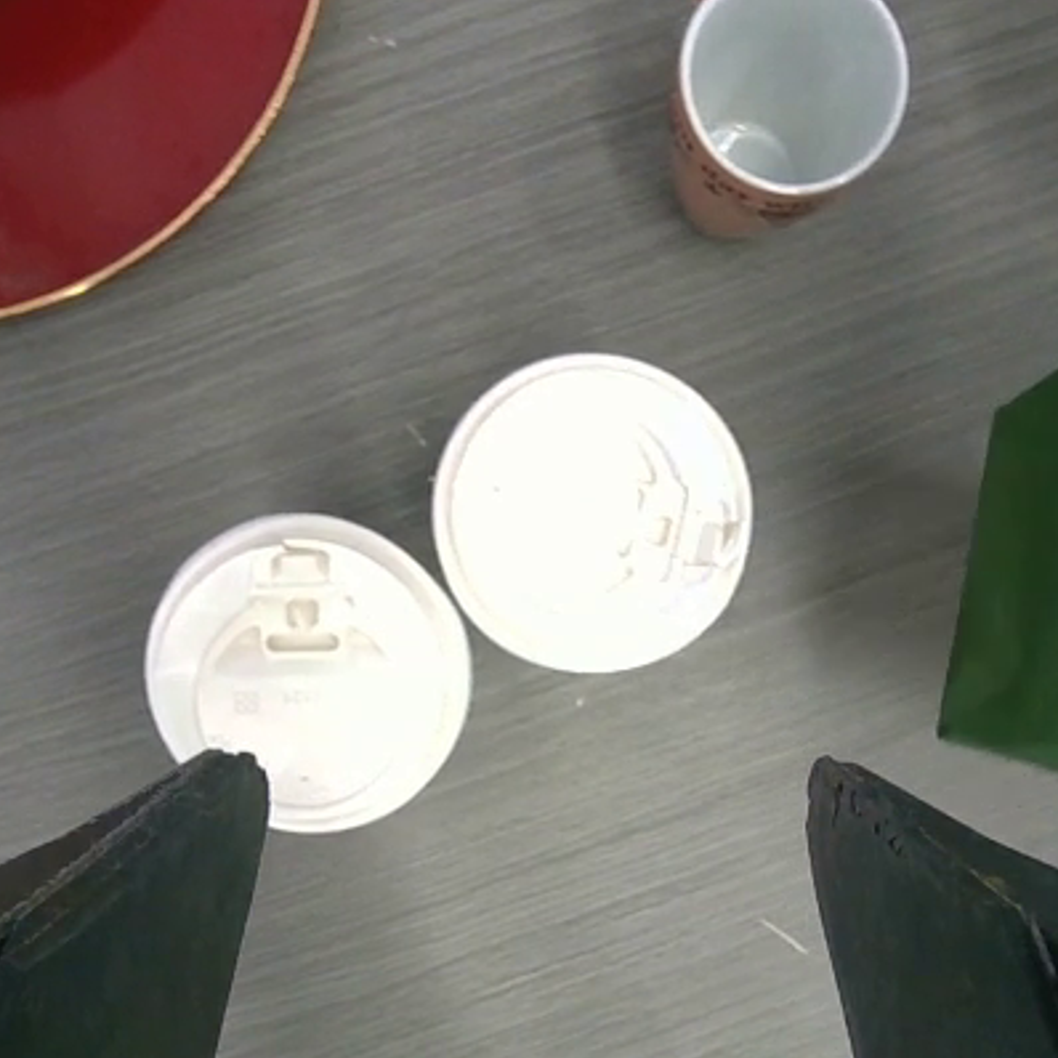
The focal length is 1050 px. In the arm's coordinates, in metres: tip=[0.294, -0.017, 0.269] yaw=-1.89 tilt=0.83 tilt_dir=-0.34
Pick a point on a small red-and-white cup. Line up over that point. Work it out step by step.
Small red-and-white cup: at (788, 105)
Spot straight below the gripper: (525, 657)
Gap right in the picture ≈ 0.093 m
Gap up in the picture ≈ 0.196 m
Picture right, in the arm's axes = (cos(yaw), sin(yaw)) = (cos(-1.89), sin(-1.89)) = (-0.314, -0.949)
Picture up, in the arm's axes = (-sin(yaw), cos(yaw)) = (0.949, -0.314)
Move = gap right × picture right + gap up × picture up = 0.093 × (-0.314, -0.949) + 0.196 × (0.949, -0.314) = (0.157, -0.150) m
Target = tip + move = (0.294, -0.017) + (0.157, -0.150) = (0.451, -0.167) m
Length of the move = √(0.157² + (-0.150)²) = 0.217 m
Already lined up (within 0.02 m)? 0.217 ≥ 0.02, so no
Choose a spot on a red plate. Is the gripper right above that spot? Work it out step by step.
Red plate: at (49, 158)
Spot straight below the gripper: (525, 657)
Gap right in the picture ≈ -0.174 m
Gap up in the picture ≈ 0.185 m
Picture right, in the arm's axes = (cos(yaw), sin(yaw)) = (cos(-1.89), sin(-1.89)) = (-0.314, -0.949)
Picture up, in the arm's axes = (-sin(yaw), cos(yaw)) = (0.949, -0.314)
Move = gap right × picture right + gap up × picture up = -0.174 × (-0.314, -0.949) + 0.185 × (0.949, -0.314) = (0.230, 0.107) m
Target = tip + move = (0.294, -0.017) + (0.230, 0.107) = (0.524, 0.090) m
Length of the move = √(0.230² + 0.107²) = 0.254 m
Lined up (within 0.02 m)? 0.254 ≥ 0.02, so no
